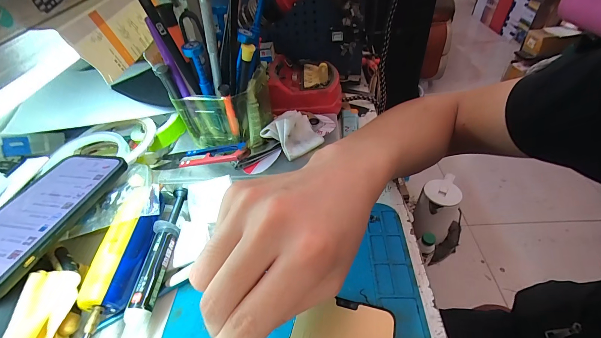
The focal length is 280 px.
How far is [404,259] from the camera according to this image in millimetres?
242

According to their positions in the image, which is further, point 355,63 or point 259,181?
point 355,63

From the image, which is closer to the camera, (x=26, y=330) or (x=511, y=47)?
(x=26, y=330)

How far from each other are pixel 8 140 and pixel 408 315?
0.41m

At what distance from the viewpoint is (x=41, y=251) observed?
0.21 m

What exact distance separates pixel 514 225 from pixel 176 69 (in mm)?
1399

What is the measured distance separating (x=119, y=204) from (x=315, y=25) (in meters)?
0.32

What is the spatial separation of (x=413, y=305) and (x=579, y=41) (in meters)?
2.08

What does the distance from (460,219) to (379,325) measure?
1.16 metres

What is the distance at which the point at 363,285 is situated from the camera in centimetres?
23.0

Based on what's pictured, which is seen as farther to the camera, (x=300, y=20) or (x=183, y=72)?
(x=300, y=20)

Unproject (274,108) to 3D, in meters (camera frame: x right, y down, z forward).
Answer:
(-0.033, -0.076, 0.360)

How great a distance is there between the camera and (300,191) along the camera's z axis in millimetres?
165

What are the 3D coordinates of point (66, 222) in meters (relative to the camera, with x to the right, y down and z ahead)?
(-0.186, 0.042, 0.225)

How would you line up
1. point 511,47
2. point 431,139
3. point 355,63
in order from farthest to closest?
1. point 511,47
2. point 355,63
3. point 431,139

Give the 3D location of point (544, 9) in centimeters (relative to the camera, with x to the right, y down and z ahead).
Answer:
(131.9, -86.2, 153.4)

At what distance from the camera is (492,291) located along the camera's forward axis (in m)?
0.99

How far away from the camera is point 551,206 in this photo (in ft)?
4.00

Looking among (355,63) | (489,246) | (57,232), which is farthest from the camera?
(489,246)

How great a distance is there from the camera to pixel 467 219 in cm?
119.5

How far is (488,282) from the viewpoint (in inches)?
40.15

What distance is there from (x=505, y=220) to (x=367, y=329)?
128.2 centimetres

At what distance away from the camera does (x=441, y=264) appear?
1.08 metres
